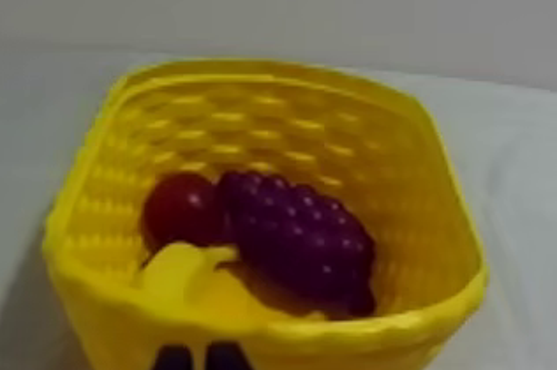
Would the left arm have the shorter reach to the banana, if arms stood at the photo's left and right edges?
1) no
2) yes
2

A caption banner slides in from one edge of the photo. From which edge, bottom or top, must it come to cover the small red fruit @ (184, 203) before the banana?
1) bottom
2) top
2

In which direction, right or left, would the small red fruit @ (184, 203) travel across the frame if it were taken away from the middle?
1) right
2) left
2

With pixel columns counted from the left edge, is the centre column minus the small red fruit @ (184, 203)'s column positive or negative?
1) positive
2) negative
1

